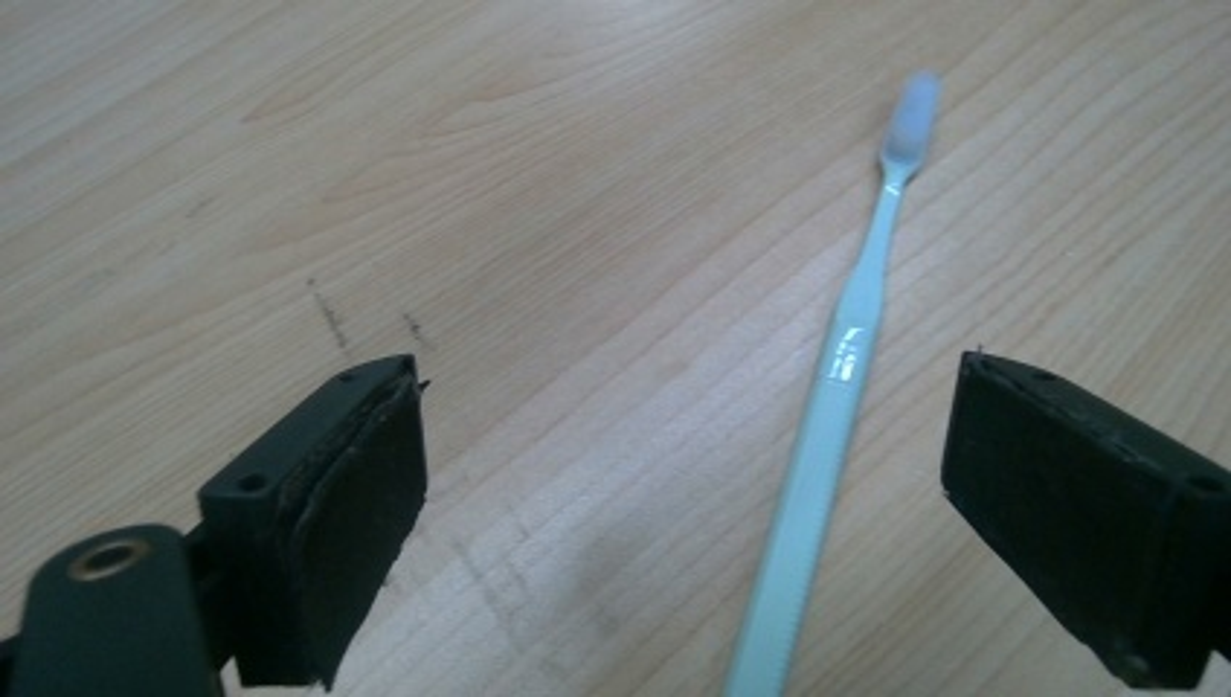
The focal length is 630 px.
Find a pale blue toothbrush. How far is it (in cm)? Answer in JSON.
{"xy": [843, 393], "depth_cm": 16.6}
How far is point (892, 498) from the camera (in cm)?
15.8
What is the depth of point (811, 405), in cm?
16.6
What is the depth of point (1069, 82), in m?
0.198
